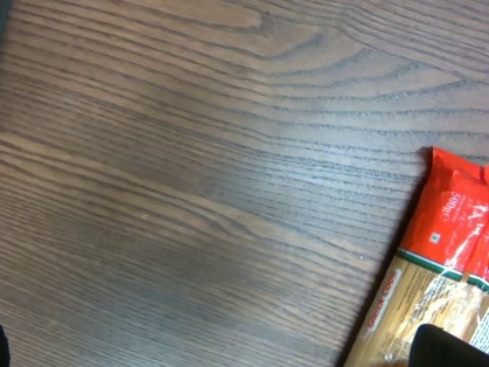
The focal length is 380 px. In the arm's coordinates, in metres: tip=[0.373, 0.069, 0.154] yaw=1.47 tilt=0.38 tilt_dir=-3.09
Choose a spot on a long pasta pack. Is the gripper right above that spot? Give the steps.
Long pasta pack: at (475, 258)
Going straight down, the gripper lands at: (217, 243)
Error right in the picture ≈ 0.151 m
Error up in the picture ≈ -0.001 m
Picture right, in the arm's axes = (cos(yaw), sin(yaw)) = (cos(1.47), sin(1.47)) = (0.101, 0.995)
Picture up, in the arm's axes = (-sin(yaw), cos(yaw)) = (-0.995, 0.101)
Move = error right × picture right + error up × picture up = 0.151 × (0.101, 0.995) + (-0.001) × (-0.995, 0.101) = (0.016, 0.150) m
Target = tip + move = (0.373, 0.069) + (0.016, 0.150) = (0.389, 0.219) m
Length of the move = √(0.016² + 0.150²) = 0.151 m
Lined up (within 0.02 m)? 0.151 ≥ 0.02, so no
